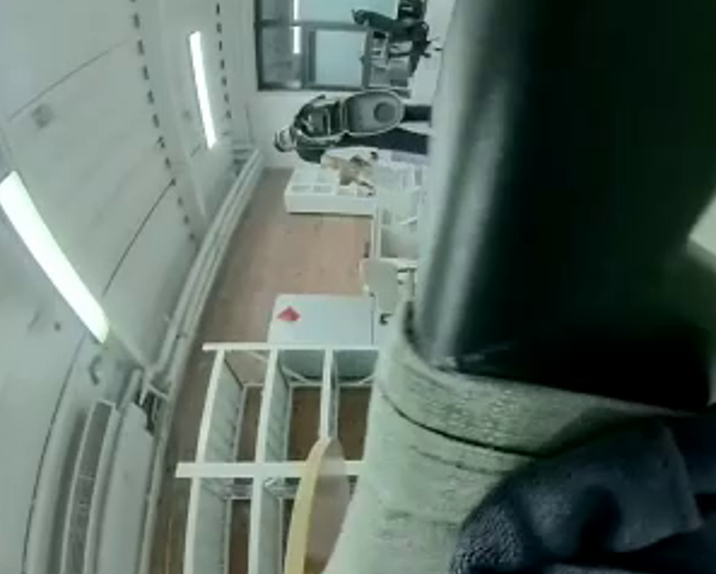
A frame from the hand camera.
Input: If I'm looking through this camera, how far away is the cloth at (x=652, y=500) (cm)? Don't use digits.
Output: Six centimetres
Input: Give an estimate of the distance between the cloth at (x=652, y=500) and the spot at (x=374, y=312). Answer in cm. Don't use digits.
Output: Two hundred ninety-eight centimetres
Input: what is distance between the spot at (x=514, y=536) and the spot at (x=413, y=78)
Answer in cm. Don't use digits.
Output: Five hundred twenty-two centimetres
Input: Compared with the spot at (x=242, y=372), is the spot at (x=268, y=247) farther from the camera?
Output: Yes
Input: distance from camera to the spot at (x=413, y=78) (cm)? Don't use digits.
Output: Four hundred fifty-four centimetres
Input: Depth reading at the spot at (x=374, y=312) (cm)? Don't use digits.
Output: Three hundred four centimetres
